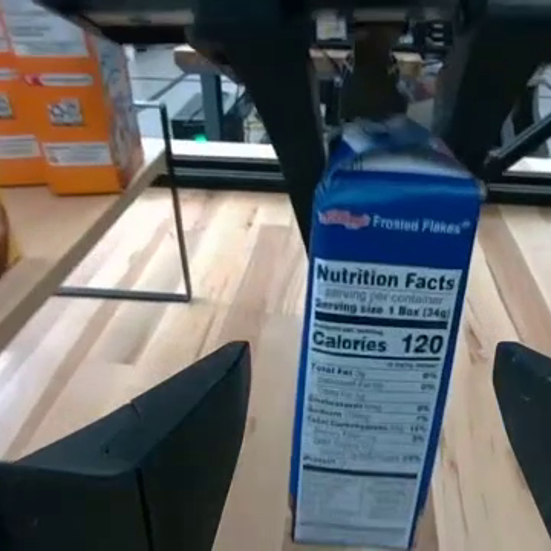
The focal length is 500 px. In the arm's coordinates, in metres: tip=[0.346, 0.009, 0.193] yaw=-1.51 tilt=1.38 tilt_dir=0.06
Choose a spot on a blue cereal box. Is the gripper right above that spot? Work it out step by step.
Blue cereal box: pixel (380, 331)
Going straight down, the gripper lands: below the image
Offset right in the image ~ 0.002 m
Offset up in the image ~ 0.017 m
Image right, in the arm's axes = (cos(yaw), sin(yaw)) = (cos(-1.51), sin(-1.51)) = (0.061, -0.998)
Image up, in the arm's axes = (-sin(yaw), cos(yaw)) = (0.998, 0.061)
Move = offset right * image right + offset up * image up = 0.002 * (0.061, -0.998) + 0.017 * (0.998, 0.061) = (0.017, -0.001) m
Target = tip + move = (0.346, 0.009) + (0.017, -0.001) = (0.363, 0.008) m
Distance to move = sqrt(0.017**2 + (-0.001)**2) = 0.017 m
Lined up (within 0.02 m)? 0.017 < 0.02, so yes
